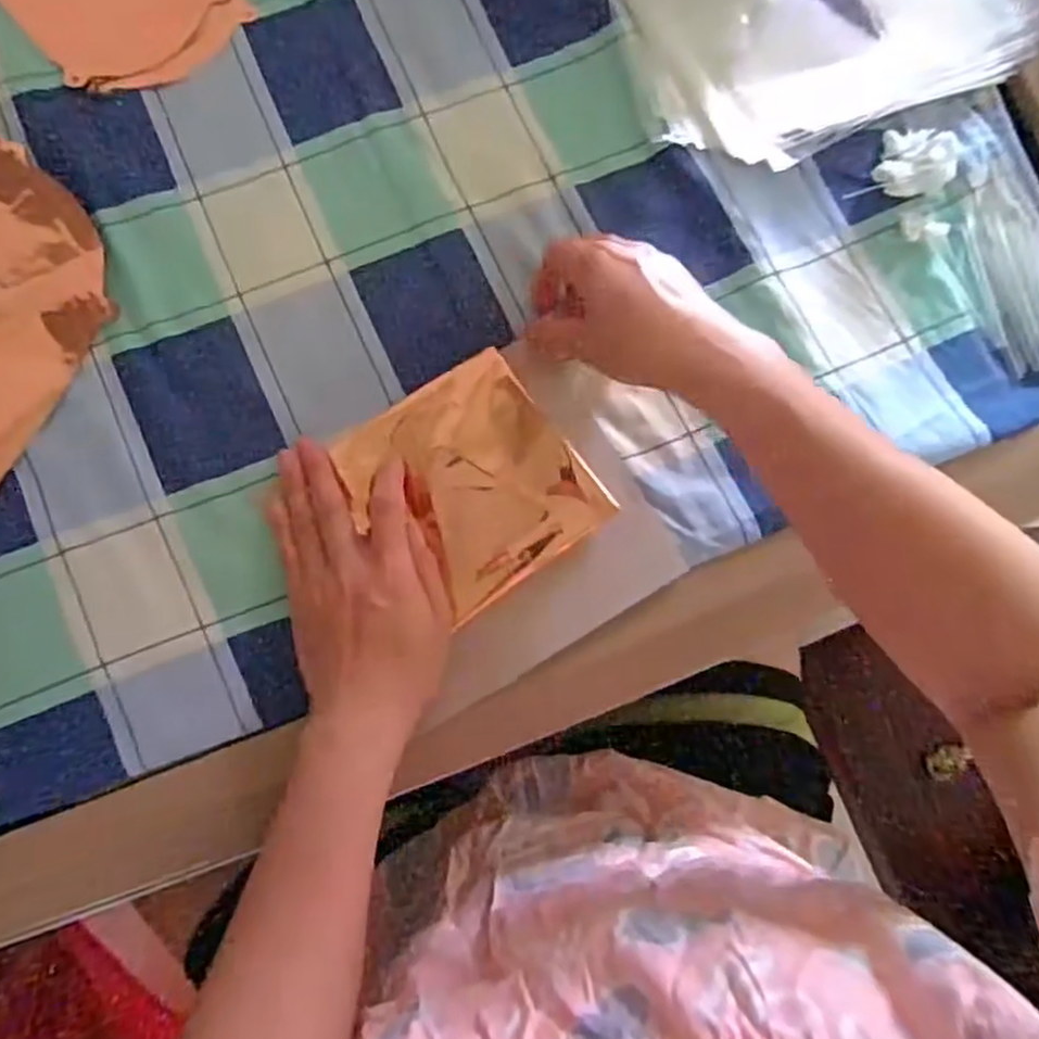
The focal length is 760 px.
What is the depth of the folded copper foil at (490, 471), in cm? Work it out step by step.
Endpoints: (404, 399), (534, 575)
Physical size ≈ 12.4 cm
Size in the image = √((534 − 404)² + (575 − 399)²) = 219 px
Depth = focal length × physical size / size in the image = 760 × 12.4 / 219 = 43.0 cm
